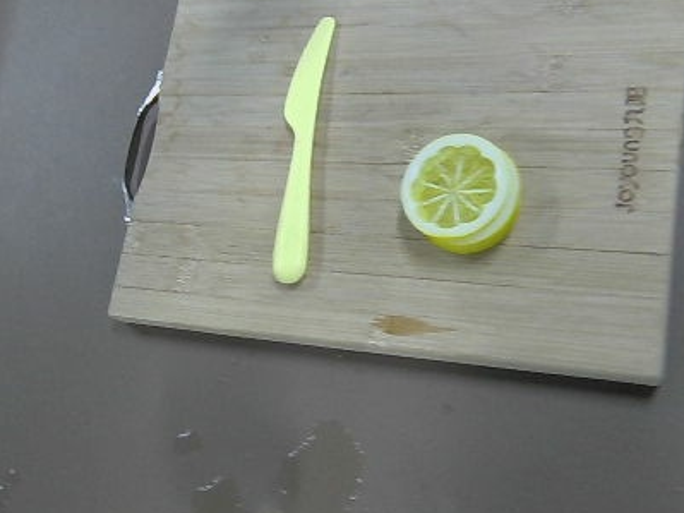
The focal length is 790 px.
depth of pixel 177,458 ~47.7cm
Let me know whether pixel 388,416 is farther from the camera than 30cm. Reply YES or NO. YES
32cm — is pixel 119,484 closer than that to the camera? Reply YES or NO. NO
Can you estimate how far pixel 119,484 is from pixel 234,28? ~30.6cm
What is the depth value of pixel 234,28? ~53.7cm
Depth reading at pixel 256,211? ~48.8cm
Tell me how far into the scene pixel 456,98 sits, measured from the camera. ~46.3cm
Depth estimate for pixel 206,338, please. ~49.4cm
